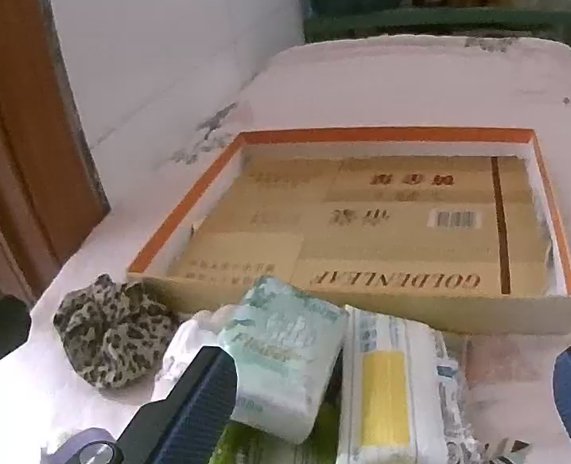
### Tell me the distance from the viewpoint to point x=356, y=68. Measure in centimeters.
Around 73 cm.

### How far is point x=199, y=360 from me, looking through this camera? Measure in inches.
Around 4 in.

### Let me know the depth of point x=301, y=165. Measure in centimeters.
Around 49 cm.

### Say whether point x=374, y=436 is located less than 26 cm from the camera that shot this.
Yes.

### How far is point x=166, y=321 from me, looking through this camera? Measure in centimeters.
Around 32 cm.

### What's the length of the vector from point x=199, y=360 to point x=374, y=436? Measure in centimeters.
Around 12 cm.

